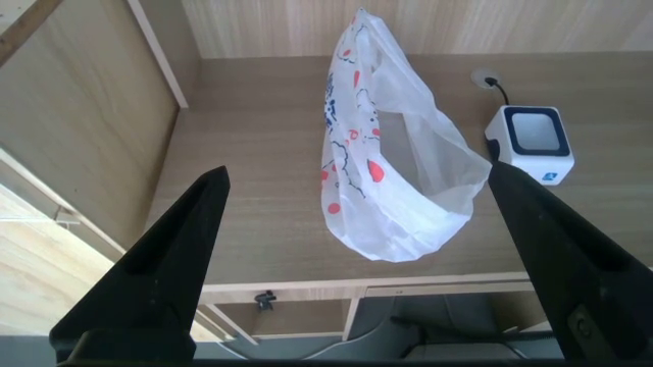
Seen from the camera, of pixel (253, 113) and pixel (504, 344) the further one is pixel (504, 344).
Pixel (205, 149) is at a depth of 0.558 meters.
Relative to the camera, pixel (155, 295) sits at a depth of 0.081 meters.
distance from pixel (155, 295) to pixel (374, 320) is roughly 1.085 meters
